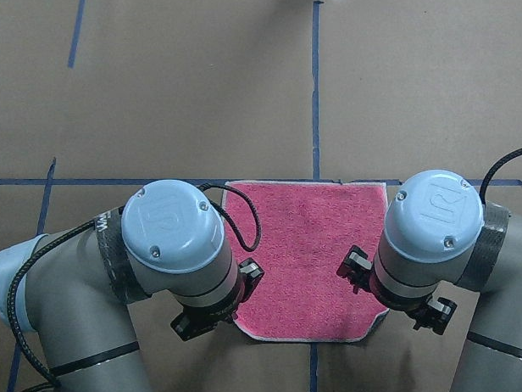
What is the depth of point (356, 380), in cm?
79.4
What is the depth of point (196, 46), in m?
0.983
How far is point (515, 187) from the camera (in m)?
0.897
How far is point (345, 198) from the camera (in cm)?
88.6
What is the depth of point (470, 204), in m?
0.482
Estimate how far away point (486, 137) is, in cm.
93.0
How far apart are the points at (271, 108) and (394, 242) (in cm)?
50.9
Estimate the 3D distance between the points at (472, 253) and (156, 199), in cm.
26.4
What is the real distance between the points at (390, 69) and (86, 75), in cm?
49.3
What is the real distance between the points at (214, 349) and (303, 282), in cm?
15.2
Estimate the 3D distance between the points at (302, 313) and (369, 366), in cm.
11.7
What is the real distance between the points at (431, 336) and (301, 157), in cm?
33.4
